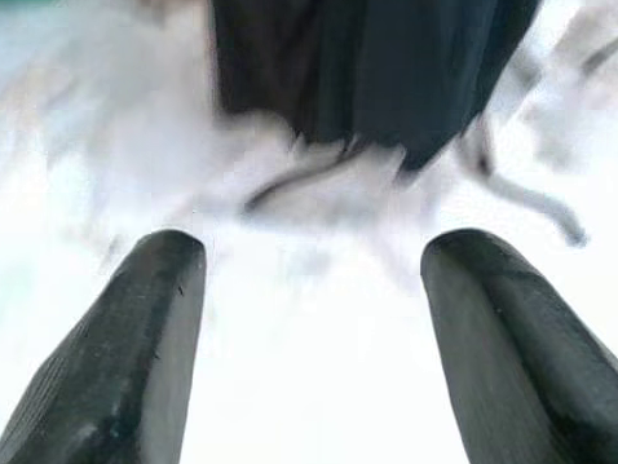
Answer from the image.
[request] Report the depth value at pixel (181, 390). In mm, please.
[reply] 79 millimetres
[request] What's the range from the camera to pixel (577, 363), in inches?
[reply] 2.5 inches
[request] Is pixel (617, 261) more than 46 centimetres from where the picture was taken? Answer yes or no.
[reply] Yes
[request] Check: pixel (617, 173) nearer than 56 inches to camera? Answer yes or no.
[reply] Yes
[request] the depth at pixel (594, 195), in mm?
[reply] 1043 millimetres
